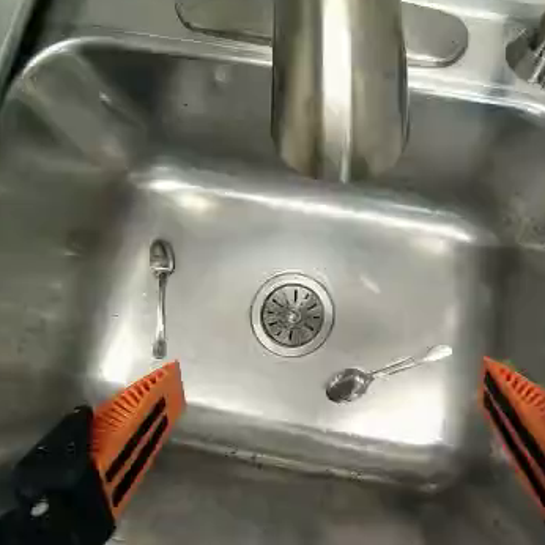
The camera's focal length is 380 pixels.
From the viewpoint of this photo, the round drain at [290, 311] is 512 mm away.
The round drain at [290, 311] is approximately 111 mm in width.
Relative to the camera, the faucet at [339, 77] sits at a depth of 120 mm.
